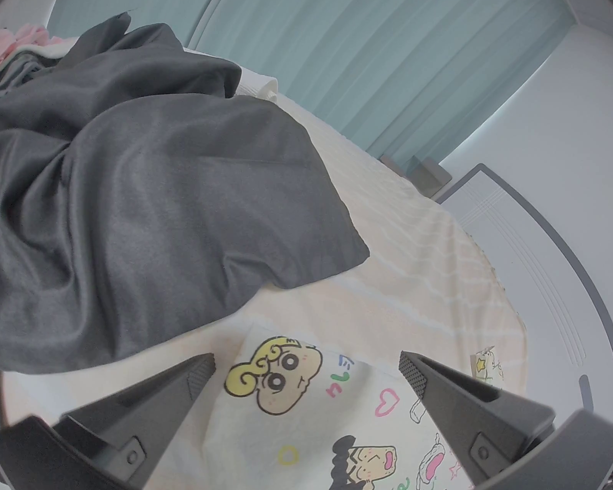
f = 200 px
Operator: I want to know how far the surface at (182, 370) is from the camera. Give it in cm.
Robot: It's roughly 6.0 cm from the lens.
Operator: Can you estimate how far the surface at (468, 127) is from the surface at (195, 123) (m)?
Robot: That's roughly 1.709 m.
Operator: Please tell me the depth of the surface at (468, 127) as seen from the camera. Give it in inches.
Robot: About 41.1 in.
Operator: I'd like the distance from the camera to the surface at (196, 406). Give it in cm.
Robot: The surface at (196, 406) sits about 6.6 cm away.
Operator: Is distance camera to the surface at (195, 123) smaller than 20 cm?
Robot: yes
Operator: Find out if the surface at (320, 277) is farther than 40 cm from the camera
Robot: no
